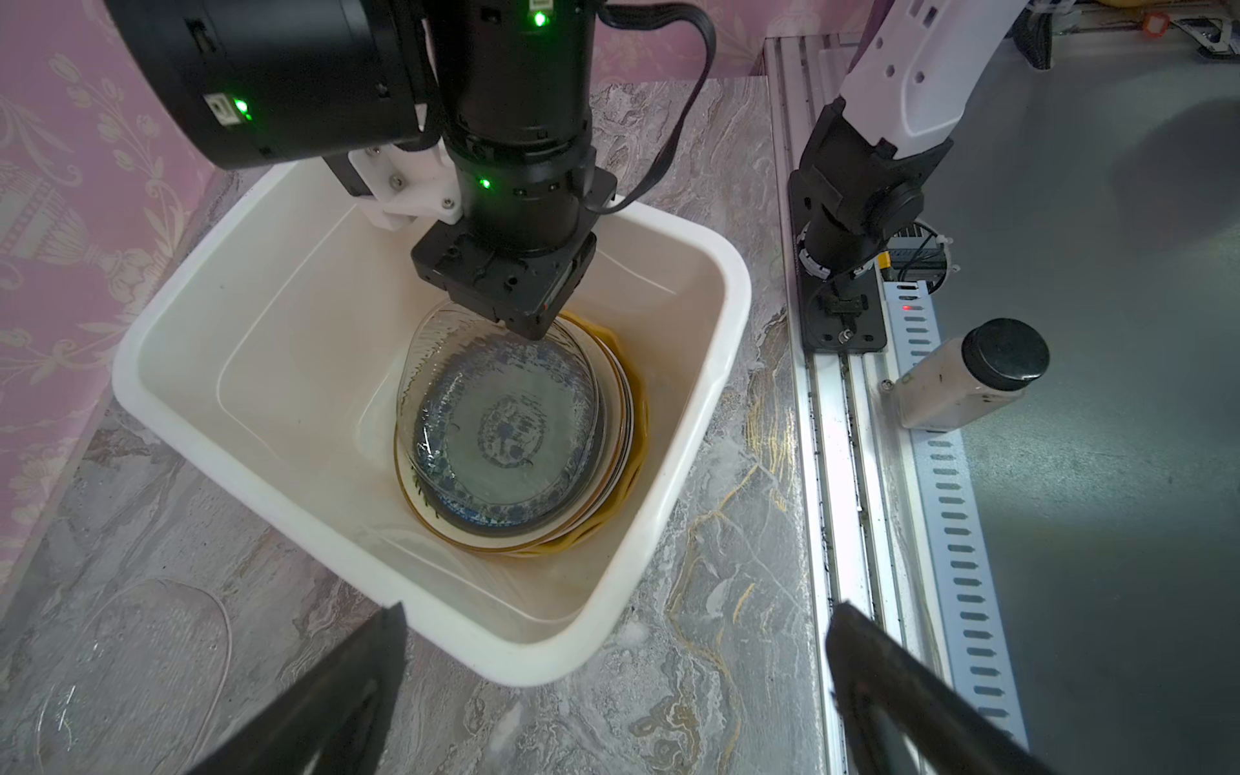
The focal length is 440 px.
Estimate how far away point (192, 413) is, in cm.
25.2
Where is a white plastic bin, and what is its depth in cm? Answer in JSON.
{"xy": [731, 269], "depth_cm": 23.2}
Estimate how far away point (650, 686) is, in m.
0.322
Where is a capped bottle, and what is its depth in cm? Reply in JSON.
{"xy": [967, 382], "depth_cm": 28.8}
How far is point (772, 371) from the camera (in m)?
0.399
